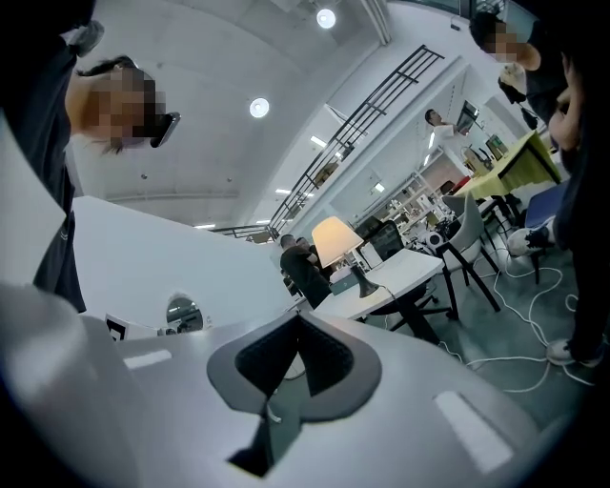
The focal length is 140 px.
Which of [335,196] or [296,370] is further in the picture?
[335,196]

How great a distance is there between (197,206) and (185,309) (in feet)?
17.24

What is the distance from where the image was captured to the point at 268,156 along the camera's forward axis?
15.077 ft

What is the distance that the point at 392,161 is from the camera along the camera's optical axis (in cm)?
336.8

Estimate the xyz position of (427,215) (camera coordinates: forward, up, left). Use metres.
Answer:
(2.548, 0.556, -2.739)

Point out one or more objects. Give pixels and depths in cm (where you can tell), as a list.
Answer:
- floor (506, 320)
- lamp (335, 240): 55.5 cm
- standing person (302, 272): 168.5 cm

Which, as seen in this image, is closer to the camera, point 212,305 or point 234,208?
point 212,305

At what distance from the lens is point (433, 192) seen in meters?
2.18

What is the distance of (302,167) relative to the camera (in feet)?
18.47

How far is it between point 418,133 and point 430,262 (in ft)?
14.89

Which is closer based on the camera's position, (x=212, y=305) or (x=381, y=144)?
(x=212, y=305)

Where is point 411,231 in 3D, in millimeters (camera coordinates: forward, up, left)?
(2803, 230, -2464)

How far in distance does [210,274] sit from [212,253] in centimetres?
36.7

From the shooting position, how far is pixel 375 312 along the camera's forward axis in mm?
1020

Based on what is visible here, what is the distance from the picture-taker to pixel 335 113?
3.86 metres

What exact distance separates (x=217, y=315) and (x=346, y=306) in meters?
1.84

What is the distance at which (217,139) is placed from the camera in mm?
3513

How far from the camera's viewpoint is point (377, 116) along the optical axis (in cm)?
255.8
